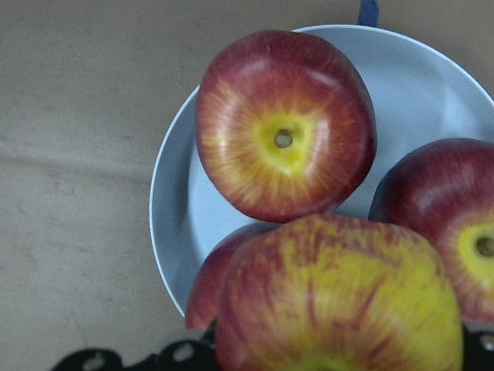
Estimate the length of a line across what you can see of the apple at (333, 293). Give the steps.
Real span ≈ 5.9 cm
Opposite edges: (221, 293), (453, 293)
Apparent span = 453 - 221 = 232 px
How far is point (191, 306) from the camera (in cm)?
19.1
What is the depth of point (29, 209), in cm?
24.8
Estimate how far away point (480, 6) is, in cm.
22.7
